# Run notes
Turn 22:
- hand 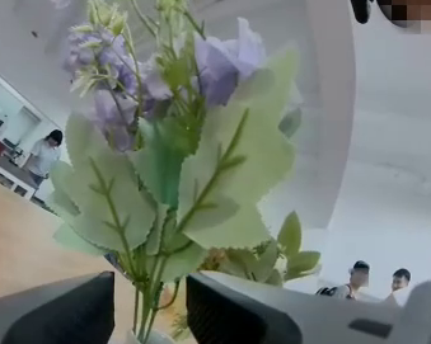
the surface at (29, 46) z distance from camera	2.72 m.
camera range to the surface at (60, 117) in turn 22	3.98 m.
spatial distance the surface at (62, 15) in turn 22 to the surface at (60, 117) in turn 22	2.75 m.
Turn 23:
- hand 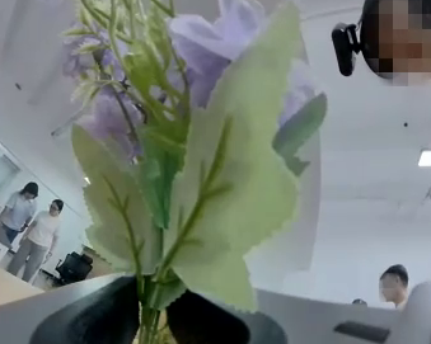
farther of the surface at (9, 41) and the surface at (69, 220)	The surface at (69, 220).
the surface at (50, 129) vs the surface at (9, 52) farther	The surface at (50, 129).
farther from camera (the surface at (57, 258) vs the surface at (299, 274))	The surface at (57, 258).
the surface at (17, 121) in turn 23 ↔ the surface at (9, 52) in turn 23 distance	1.77 m.
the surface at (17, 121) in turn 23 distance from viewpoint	3.03 m.
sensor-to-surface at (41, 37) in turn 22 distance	2.72 m.
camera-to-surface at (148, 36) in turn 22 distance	2.46 m.
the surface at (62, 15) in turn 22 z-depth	2.26 m.
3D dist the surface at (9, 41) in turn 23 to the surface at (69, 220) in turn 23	4.66 m.
